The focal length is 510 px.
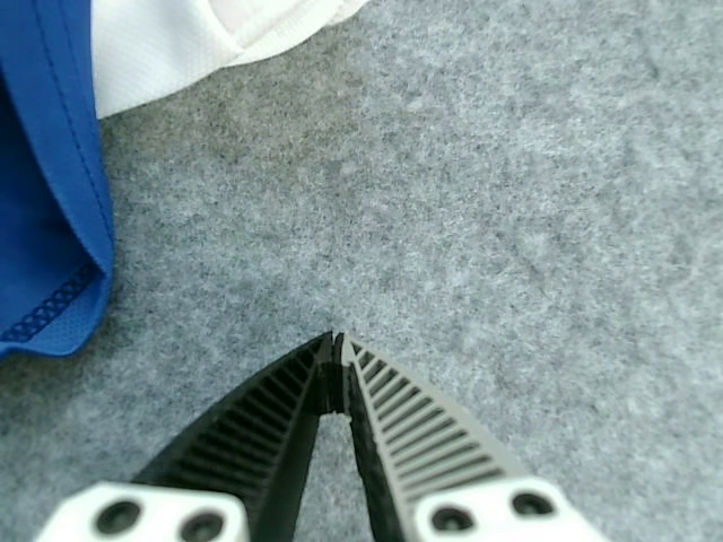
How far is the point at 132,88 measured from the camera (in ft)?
0.381

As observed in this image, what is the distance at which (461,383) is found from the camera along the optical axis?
5.12 inches

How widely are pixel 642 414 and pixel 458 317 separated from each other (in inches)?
2.05

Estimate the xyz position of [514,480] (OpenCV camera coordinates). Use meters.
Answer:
(0.023, 0.032, 0.078)

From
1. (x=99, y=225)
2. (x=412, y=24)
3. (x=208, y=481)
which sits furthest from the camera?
(x=412, y=24)

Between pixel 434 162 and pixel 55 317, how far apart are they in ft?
0.331

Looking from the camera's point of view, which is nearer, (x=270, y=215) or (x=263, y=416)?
(x=263, y=416)

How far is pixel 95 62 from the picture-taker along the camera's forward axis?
0.364 feet

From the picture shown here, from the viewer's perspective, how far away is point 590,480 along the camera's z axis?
0.421 ft

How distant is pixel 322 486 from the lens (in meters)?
0.128

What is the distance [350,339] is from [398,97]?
0.065m

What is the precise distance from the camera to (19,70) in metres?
0.095

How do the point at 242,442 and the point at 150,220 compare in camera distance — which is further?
the point at 150,220

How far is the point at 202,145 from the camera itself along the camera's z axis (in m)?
0.134

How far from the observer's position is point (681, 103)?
0.442 ft

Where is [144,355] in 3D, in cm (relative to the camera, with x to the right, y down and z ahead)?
(-5.5, 2.1, 13.0)

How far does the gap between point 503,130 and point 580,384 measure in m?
0.068
